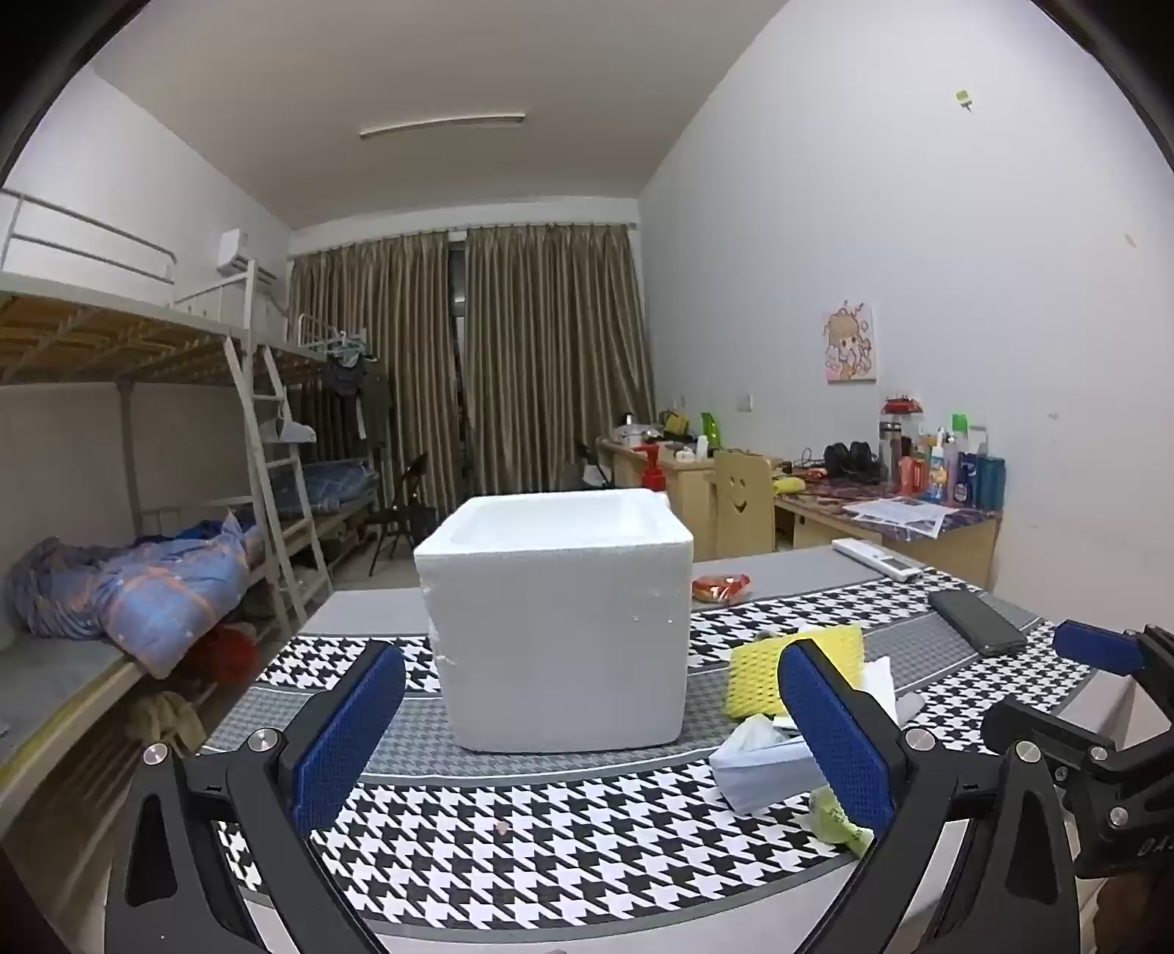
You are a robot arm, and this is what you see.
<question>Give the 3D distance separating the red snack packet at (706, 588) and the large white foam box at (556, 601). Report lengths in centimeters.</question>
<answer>It comes to 33.0 centimeters.</answer>
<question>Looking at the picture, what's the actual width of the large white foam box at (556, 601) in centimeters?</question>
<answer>Close to 16.7 centimeters.</answer>
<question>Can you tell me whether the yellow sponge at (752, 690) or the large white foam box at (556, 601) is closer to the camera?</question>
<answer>The large white foam box is nearer the lens.</answer>
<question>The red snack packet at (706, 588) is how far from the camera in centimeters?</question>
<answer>I'd estimate 55.2 centimeters.</answer>
